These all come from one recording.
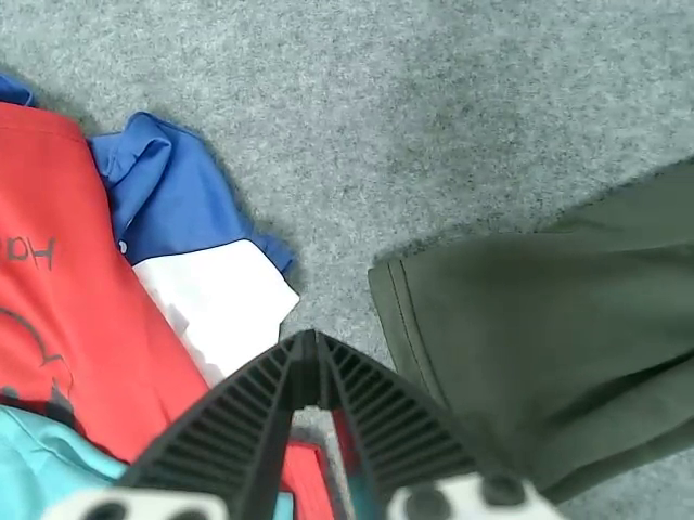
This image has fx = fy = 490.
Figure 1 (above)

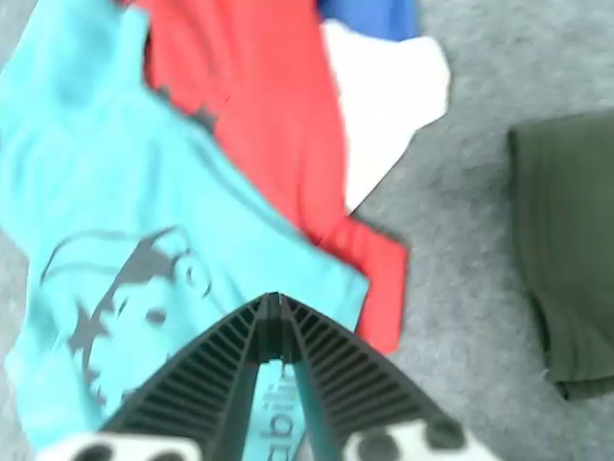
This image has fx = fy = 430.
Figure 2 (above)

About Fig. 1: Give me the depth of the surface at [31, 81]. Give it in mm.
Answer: It's about 294 mm away.
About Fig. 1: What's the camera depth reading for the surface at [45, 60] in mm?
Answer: Its depth is about 294 mm.
